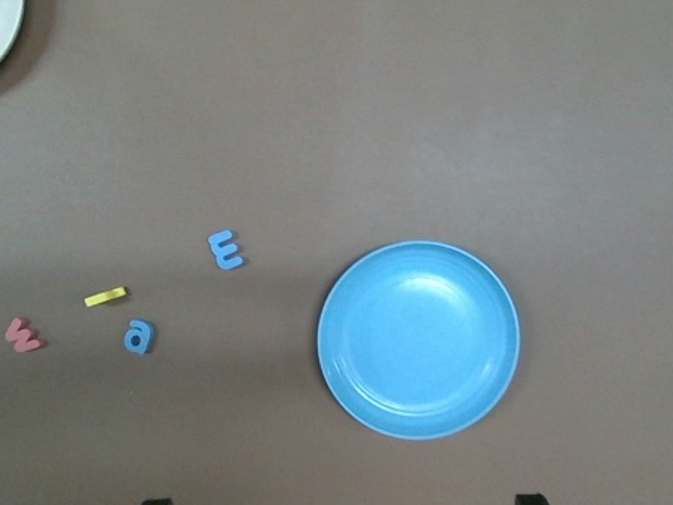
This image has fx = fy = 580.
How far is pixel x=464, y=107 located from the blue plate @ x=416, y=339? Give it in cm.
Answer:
Between pixel x=464, y=107 and the blue plate @ x=416, y=339, the distance is 23.2 centimetres.
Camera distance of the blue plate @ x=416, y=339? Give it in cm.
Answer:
Along the camera's viewing axis, the blue plate @ x=416, y=339 is 57.0 centimetres out.
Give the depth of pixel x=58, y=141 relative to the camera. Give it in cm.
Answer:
Pixel x=58, y=141 appears at a camera distance of 59.2 centimetres.
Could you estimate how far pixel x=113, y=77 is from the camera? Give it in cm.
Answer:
Pixel x=113, y=77 is at a depth of 58.5 centimetres.
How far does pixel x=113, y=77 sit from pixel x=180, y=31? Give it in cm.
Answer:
The actual distance between pixel x=180, y=31 and pixel x=113, y=77 is close to 7.9 centimetres.
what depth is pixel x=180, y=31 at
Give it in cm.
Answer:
In this image, the depth of pixel x=180, y=31 is roughly 57.8 centimetres.
